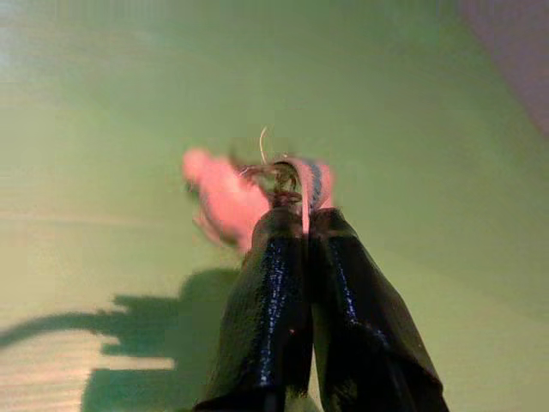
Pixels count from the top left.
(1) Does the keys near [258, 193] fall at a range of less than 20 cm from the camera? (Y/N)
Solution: Y
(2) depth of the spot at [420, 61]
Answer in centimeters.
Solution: Close to 31.8 cm.
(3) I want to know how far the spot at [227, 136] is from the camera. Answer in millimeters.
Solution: Its depth is about 182 mm.
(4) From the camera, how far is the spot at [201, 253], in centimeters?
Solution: 14.2 cm, roughly.
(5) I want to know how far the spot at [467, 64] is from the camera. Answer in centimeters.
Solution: Its depth is about 34.9 cm.
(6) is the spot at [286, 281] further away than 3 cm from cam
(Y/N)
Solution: Y
